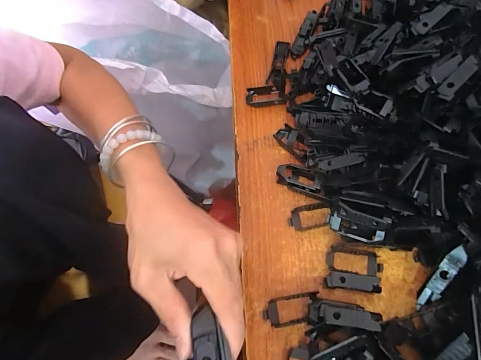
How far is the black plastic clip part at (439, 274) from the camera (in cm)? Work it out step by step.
Opposite edges: (464, 248), (417, 309)
Physical size ≈ 6.2 cm
Size in pixels = √((464 - 417)² + (309 - 248)²) = 77 px
Focal length ≈ 300 px
Depth = focal length · physical size / size in pixels = 300 · 6.2 / 77 = 24.2 cm
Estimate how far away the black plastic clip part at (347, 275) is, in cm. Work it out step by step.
Opposite edges: (327, 267), (382, 267)
Physical size ≈ 4.9 cm
Size in pixels = 382 - 327 = 55 px
Depth = focal length · physical size / size in pixels = 300 · 4.9 / 55 = 26.7 cm
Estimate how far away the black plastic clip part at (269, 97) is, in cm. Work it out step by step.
Opposite edges: (245, 100), (288, 95)
Physical size ≈ 5.1 cm
Size in pixels = √((288 - 245)² + (100 - 95)²) = 43 px
Depth = focal length · physical size / size in pixels = 300 · 5.1 / 43 = 35.6 cm
